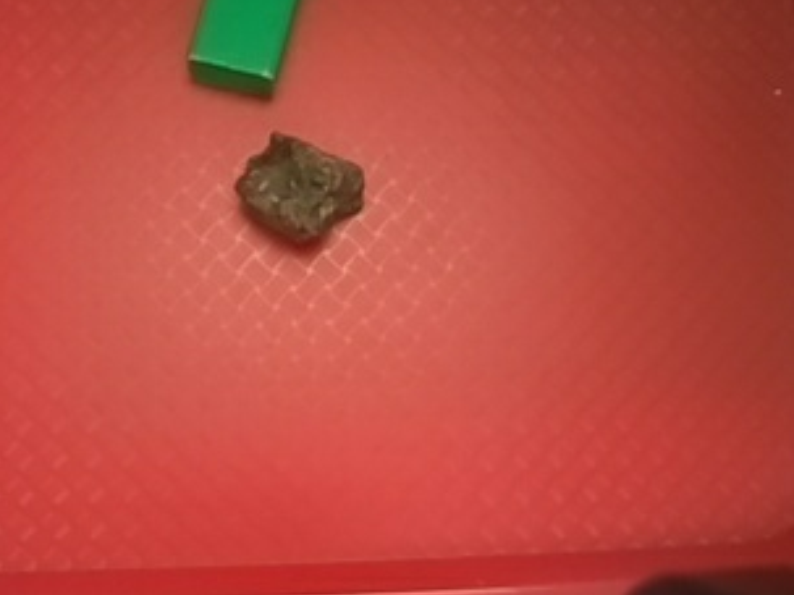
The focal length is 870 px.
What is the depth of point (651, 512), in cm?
26.5
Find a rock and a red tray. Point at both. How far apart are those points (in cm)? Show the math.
Rock: at (305, 187), depth ≈ 26.1 cm
Red tray: at (606, 439), depth ≈ 26.6 cm
Difference across the image ≈ 12.0 cm
Depth difference = 26.6 - 26.1 = 0.5 cm
Total distance = sqrt(difference across the image^2 + depth difference^2) = sqrt(12.0^2 + 0.5^2) = 12.0 cm
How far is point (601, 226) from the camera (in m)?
0.270
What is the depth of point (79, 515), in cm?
26.1
